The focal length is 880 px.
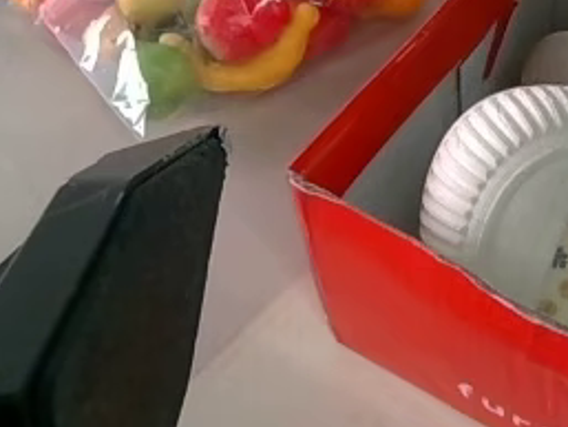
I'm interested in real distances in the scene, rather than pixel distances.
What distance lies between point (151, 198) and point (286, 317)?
203mm

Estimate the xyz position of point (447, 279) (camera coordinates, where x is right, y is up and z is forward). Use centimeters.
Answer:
(3.7, -1.5, 19.5)

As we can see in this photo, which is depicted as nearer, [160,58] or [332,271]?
[332,271]

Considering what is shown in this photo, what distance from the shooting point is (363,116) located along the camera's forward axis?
0.227 m

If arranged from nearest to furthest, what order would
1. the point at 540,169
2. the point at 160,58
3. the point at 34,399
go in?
1. the point at 34,399
2. the point at 540,169
3. the point at 160,58

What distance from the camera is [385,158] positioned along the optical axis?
0.789 ft

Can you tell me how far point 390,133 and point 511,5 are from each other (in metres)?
0.065

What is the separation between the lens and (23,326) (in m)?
0.069

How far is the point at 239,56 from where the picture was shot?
0.328 meters

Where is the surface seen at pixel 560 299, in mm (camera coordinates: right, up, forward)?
(68, -22, 211)

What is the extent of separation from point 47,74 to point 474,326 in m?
0.243

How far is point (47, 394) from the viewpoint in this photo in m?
0.066

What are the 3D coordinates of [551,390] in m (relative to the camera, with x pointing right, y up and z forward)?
(0.062, -0.042, 0.202)

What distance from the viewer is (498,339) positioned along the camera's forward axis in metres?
0.200

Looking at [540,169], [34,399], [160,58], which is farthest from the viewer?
[160,58]

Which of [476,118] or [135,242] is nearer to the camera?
[135,242]

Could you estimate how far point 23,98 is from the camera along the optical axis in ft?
1.236

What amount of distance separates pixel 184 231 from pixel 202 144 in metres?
0.012

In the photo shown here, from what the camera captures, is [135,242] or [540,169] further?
[540,169]

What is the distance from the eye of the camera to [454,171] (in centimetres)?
21.2

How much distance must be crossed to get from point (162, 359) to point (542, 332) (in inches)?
4.76

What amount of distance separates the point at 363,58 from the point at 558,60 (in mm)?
97

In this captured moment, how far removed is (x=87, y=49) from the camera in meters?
0.351
